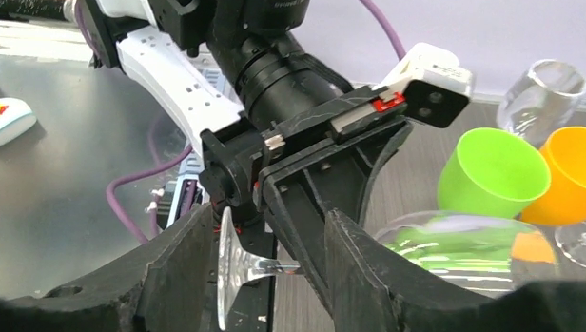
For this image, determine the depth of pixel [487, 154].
16 in
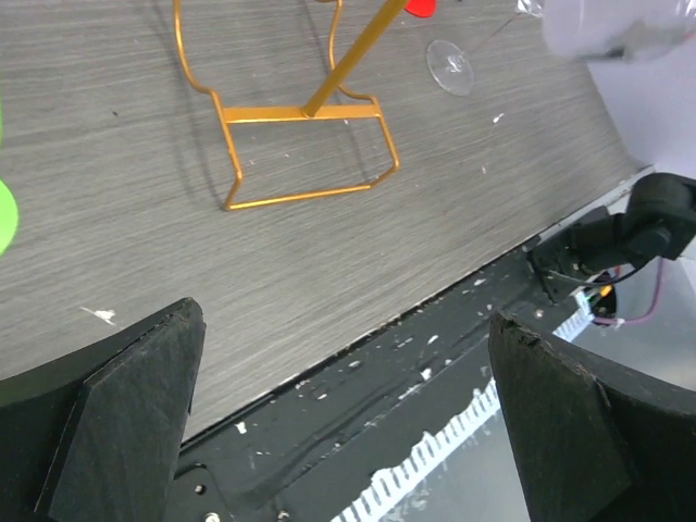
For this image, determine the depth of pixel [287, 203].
16 in
